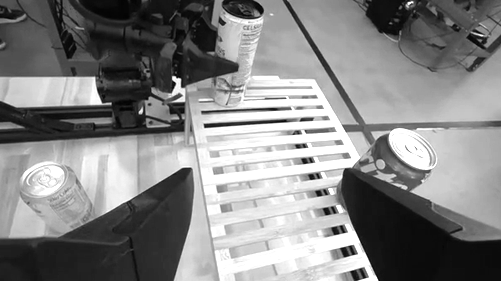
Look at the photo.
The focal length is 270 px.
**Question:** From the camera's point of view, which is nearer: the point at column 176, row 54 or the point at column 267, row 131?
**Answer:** the point at column 176, row 54

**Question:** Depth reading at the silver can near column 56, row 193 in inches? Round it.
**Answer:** 14 inches

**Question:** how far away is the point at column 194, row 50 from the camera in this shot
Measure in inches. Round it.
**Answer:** 13 inches

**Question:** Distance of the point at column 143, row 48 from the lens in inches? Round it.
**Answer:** 14 inches

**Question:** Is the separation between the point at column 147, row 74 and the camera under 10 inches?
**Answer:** no

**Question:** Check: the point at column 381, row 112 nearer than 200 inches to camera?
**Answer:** yes

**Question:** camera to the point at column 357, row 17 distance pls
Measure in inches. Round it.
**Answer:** 132 inches

